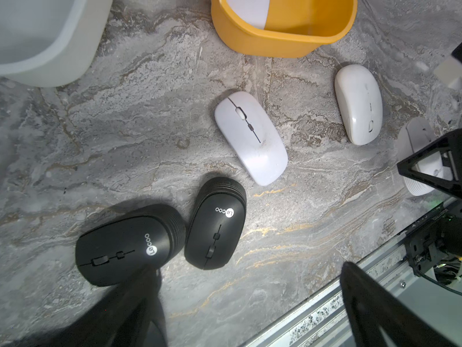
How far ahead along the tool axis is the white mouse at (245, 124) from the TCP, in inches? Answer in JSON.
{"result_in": 6}
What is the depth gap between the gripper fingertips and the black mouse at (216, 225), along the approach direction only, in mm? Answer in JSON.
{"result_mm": 93}
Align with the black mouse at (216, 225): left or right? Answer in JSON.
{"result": "left"}
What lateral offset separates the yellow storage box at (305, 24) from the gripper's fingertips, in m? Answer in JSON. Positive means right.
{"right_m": 0.07}
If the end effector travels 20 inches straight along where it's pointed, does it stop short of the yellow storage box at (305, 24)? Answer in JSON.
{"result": false}
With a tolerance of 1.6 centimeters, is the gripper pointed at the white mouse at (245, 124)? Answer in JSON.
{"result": false}
